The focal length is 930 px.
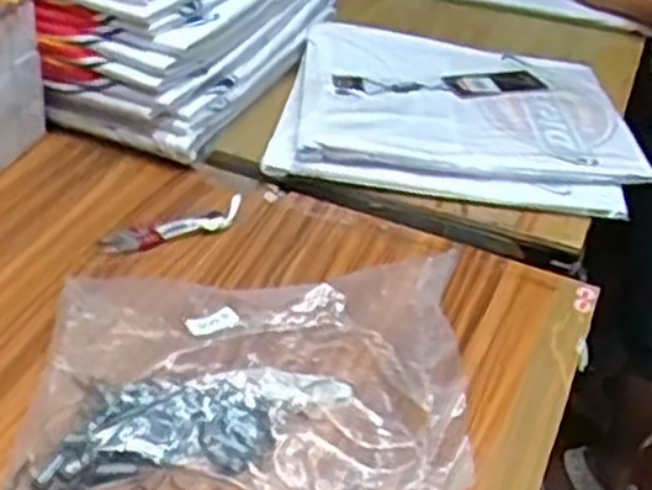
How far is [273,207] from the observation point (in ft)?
2.688

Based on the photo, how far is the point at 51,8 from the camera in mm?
816

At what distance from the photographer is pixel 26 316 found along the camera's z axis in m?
0.697

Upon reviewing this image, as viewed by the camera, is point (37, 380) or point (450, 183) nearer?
point (37, 380)

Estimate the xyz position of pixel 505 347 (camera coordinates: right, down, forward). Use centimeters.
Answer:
(13.7, 7.8, 70.4)

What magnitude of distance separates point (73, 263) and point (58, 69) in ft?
0.655

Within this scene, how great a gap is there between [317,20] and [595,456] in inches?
42.39

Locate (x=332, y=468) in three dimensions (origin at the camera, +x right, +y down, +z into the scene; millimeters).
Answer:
(4, 138, 577)

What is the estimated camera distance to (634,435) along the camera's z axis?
5.795 ft

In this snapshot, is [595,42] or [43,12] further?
[595,42]

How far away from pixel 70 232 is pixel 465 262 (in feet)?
1.074

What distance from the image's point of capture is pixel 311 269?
78.0cm

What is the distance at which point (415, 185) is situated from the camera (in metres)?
0.826

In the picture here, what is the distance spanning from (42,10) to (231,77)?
6.94 inches

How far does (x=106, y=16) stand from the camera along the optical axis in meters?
0.800

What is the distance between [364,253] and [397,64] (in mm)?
282

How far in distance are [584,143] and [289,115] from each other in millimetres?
281

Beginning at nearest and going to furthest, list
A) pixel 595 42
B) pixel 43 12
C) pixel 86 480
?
pixel 86 480 → pixel 43 12 → pixel 595 42

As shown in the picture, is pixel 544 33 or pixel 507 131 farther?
pixel 544 33

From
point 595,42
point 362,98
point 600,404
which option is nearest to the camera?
point 362,98

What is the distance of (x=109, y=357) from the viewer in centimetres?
65.7

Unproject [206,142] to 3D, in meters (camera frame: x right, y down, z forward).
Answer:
(-0.109, -0.093, 0.857)

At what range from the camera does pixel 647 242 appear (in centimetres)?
132.0
